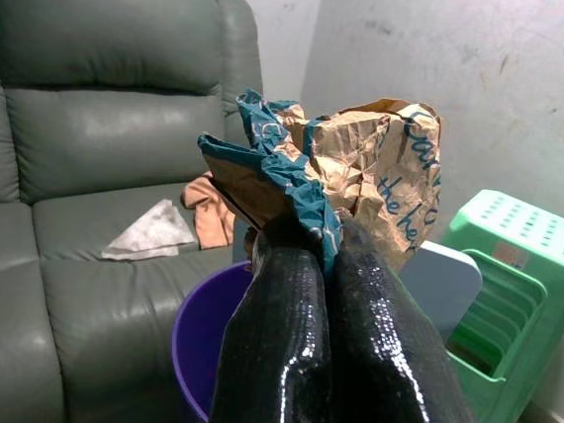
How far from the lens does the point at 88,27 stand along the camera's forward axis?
2.952 feet

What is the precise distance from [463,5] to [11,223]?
127.4 centimetres

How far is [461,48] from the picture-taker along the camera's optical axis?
1124 mm

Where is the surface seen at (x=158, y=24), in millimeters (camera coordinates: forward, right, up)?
(974, -306, 466)

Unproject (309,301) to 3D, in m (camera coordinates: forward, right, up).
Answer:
(0.063, 0.004, -0.014)

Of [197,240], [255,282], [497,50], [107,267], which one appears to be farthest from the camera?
[497,50]

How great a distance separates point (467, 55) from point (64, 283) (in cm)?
115.3

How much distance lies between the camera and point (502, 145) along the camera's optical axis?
42.05 inches

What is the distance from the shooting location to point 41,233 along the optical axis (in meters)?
0.802

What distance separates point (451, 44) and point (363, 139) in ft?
3.972

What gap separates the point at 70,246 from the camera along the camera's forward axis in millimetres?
773

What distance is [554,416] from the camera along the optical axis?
1.070 metres

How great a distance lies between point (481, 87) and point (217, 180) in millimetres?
1185

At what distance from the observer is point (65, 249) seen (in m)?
0.766

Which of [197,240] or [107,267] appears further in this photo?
[197,240]

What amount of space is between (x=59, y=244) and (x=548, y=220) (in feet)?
3.422

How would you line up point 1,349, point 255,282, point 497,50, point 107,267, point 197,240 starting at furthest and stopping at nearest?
point 497,50, point 197,240, point 107,267, point 1,349, point 255,282

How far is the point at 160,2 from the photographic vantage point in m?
0.973

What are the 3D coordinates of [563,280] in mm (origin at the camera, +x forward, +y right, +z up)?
(740, 533, -130)

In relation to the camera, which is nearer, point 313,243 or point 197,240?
point 313,243

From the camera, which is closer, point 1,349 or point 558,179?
point 1,349

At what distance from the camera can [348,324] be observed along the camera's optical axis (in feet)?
0.203

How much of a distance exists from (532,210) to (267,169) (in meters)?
1.013
